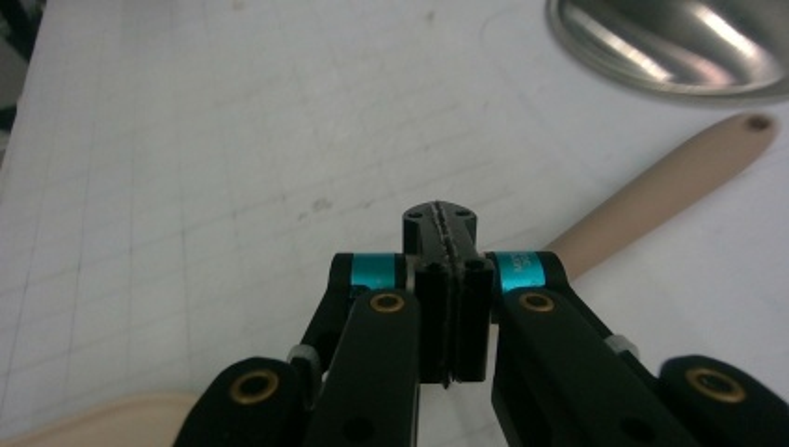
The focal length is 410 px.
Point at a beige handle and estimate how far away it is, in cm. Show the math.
Location: (719, 153)
Opposite edges: (650, 170), (677, 210)
Size in the image = √((677 - 650)² + (210 - 170)²) = 48 px
Actual size ≈ 1.9 cm
Depth = focal length · actual size / size in the image = 410 · 1.9 / 48 = 16.2 cm
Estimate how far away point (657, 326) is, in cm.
13.8
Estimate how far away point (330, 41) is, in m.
0.247
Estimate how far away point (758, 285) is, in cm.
14.2
